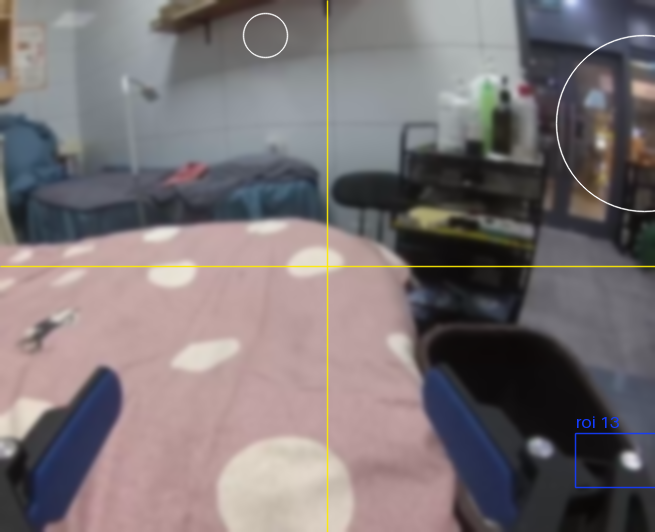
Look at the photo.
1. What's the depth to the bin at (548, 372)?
405 millimetres
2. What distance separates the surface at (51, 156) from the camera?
2080 millimetres
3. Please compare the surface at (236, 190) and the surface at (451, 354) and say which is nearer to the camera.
the surface at (451, 354)
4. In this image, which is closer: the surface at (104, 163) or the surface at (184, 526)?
the surface at (184, 526)
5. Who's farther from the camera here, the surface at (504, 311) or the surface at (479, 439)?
the surface at (504, 311)
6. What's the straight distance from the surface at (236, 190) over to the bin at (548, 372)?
917 millimetres
